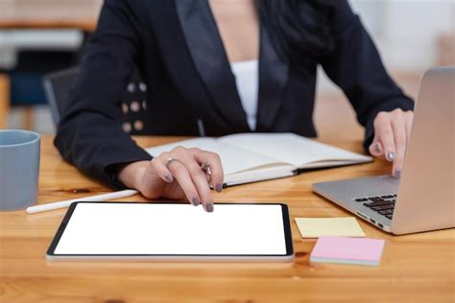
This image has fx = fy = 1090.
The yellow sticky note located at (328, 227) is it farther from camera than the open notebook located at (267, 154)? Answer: No
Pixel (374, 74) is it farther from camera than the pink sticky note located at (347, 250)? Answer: Yes
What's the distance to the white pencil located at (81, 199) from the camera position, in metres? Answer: Approx. 1.312 metres
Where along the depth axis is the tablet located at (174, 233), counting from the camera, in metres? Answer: Approx. 1.189 metres
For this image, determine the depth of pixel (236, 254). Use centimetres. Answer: Approx. 113.7 centimetres
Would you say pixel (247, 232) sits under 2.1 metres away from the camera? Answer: Yes
